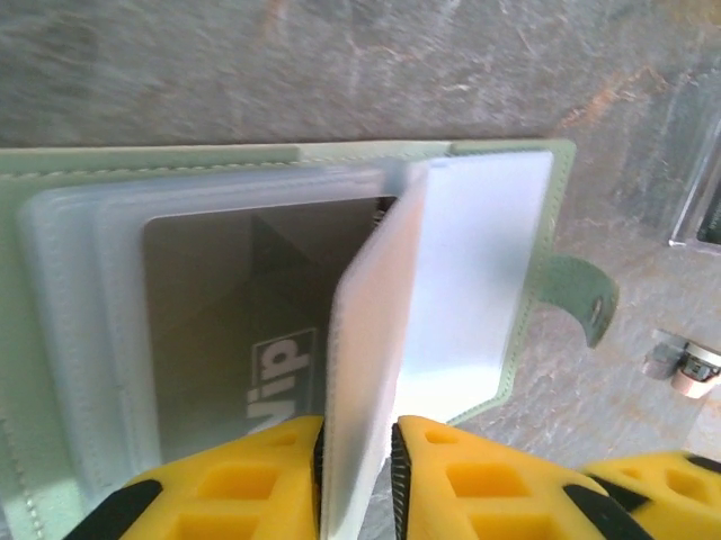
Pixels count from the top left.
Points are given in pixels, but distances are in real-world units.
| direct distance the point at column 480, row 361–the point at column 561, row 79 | 10.0cm |
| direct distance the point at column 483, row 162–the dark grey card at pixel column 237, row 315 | 8.1cm |
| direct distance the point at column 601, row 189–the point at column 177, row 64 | 16.5cm |
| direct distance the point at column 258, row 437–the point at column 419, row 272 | 6.6cm |
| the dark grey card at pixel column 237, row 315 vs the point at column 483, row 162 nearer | the dark grey card at pixel column 237, row 315 |
